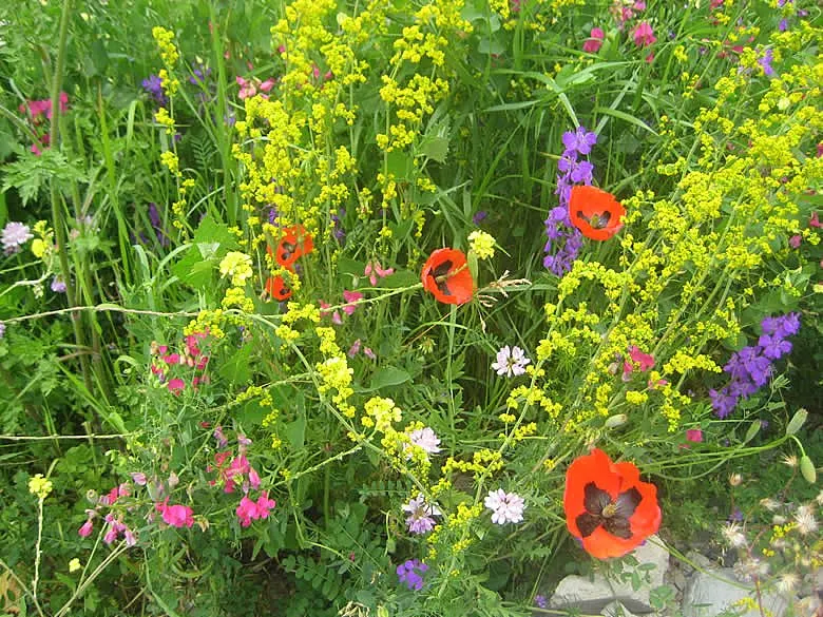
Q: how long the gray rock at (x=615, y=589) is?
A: It's 9.8 cm long.
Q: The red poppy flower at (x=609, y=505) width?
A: About 7.5 cm across.
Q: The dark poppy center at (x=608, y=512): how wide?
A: 4.3 cm or so.
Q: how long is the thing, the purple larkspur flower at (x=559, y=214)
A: About 12.3 cm.
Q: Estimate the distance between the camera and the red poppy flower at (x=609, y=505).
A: I'd estimate 86.0 cm.
